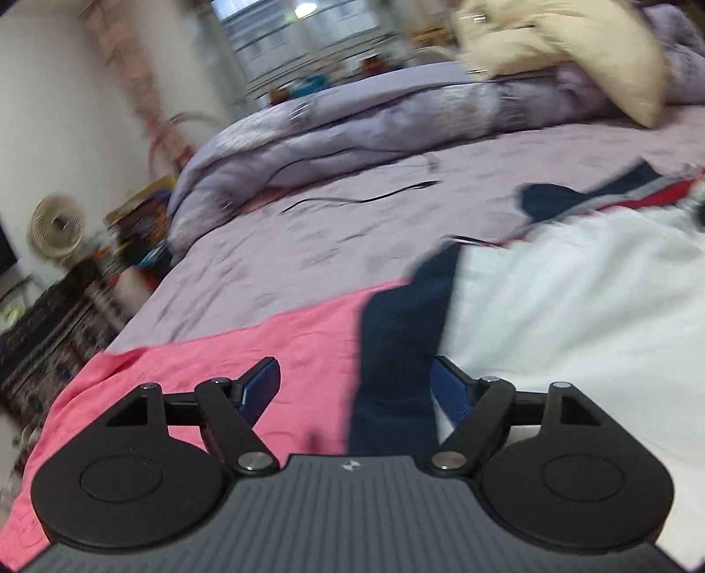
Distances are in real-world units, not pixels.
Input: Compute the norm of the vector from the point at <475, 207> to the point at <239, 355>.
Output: 30.0 cm.
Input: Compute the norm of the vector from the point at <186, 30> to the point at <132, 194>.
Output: 129.9 cm.
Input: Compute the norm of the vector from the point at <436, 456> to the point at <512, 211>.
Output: 32.4 cm.
